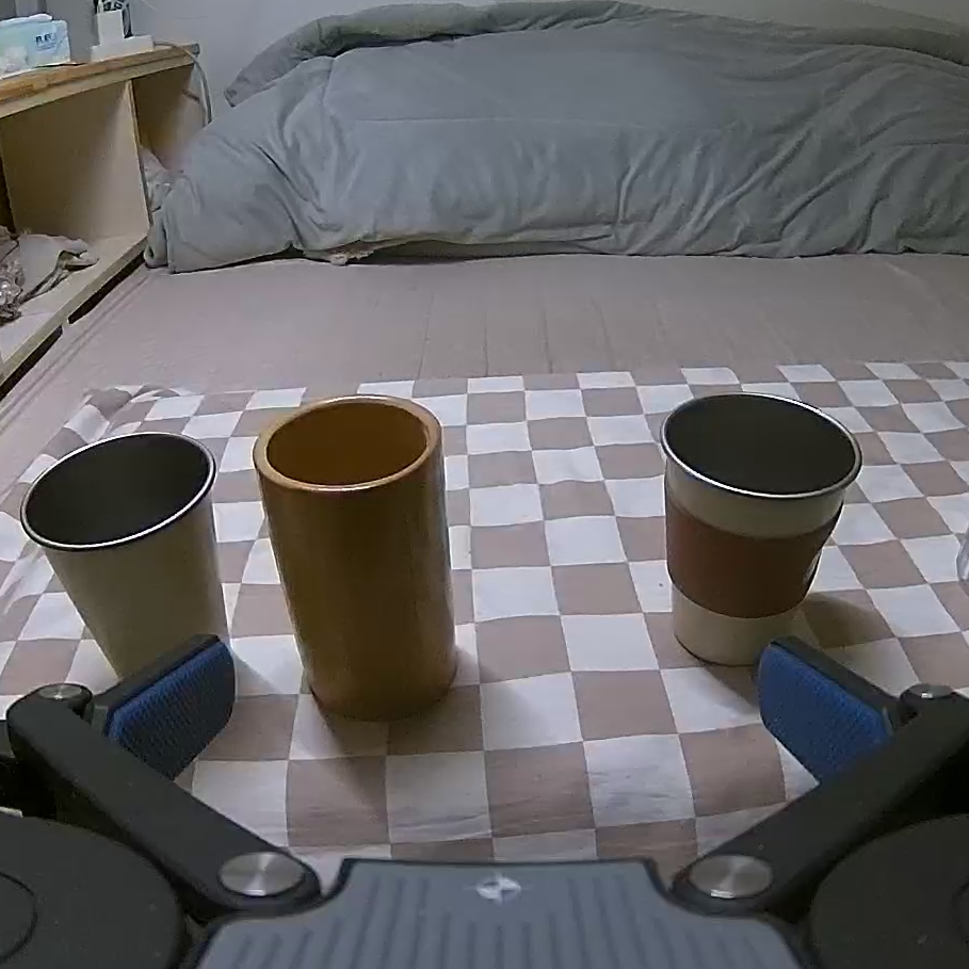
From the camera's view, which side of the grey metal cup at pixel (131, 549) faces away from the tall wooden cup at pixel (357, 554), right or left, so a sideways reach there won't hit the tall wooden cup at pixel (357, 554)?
left
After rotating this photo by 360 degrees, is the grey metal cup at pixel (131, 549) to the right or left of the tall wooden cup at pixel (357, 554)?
left
